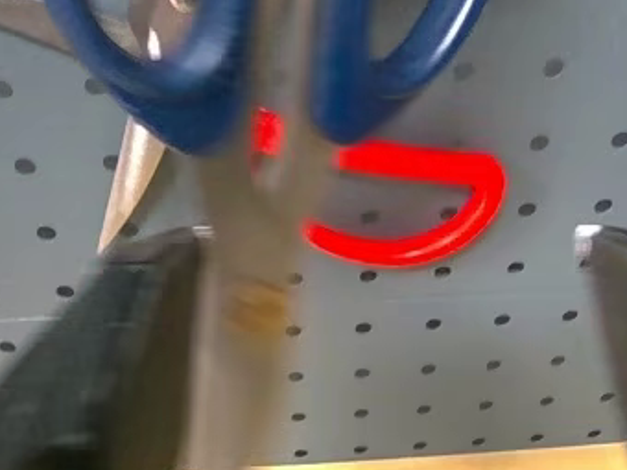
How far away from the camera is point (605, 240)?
104mm

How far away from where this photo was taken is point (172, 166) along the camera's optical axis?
20.9 centimetres

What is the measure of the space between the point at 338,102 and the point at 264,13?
1.7 centimetres

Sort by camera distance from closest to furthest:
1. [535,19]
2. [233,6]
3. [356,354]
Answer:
1. [233,6]
2. [535,19]
3. [356,354]

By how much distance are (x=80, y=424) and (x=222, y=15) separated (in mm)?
52

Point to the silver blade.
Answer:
(235,293)

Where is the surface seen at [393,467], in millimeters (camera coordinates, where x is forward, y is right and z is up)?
(309, 34, -97)

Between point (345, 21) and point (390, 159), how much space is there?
10.4 centimetres

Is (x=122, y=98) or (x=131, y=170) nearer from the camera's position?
(x=122, y=98)

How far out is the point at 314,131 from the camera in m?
0.11

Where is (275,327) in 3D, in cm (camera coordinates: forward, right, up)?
(14.0, -0.7, -1.7)

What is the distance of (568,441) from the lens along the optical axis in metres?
0.30

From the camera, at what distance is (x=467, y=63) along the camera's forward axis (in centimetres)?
18.9

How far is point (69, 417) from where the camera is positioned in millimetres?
67

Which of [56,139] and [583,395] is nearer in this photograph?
[56,139]

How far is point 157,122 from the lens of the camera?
0.10 m

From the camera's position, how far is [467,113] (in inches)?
7.81
